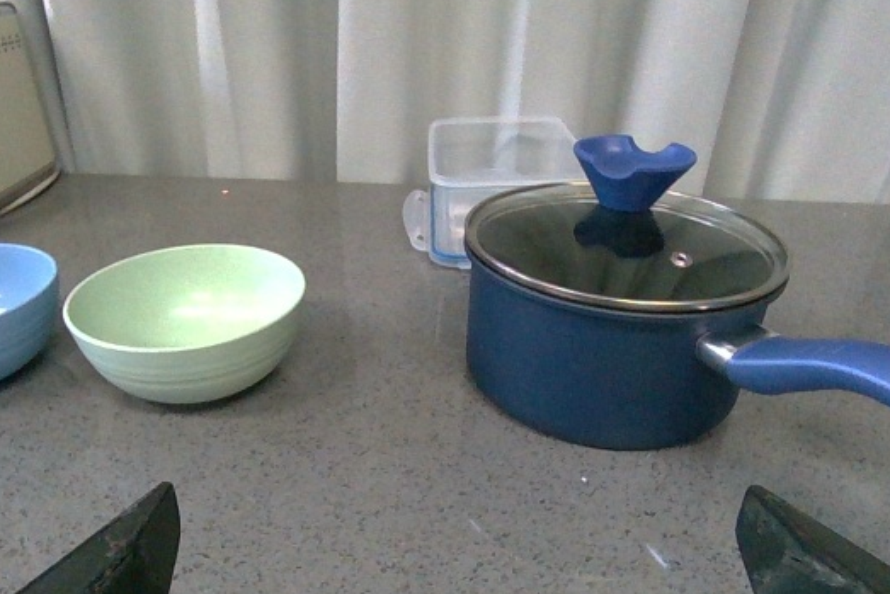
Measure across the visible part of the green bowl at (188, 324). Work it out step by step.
Actual size ≈ 12.3 cm
Edge pixels: (67, 324), (296, 324)
Apparent size = 296 - 67 = 229 px
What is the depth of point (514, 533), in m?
0.302
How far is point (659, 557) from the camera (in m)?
0.289
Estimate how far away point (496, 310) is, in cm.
35.3
